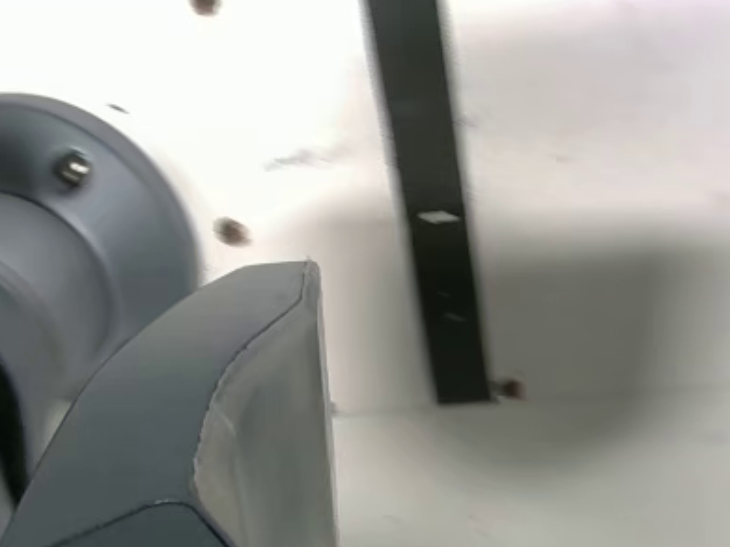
Quick one: point (402, 488) nearer the lens than the strip at (422, 150)? Write 1 for yes and 0 for no. 0
10 cm: is point (706, 456) farther than that from the camera? Write 1 for yes and 0 for no. 1
What's the range from the camera to point (243, 183)? (Unit: cm) Digits only. 21.7
Along the viewing direction, how far away is point (111, 38)? (Unit: cm) Digits only. 20.2
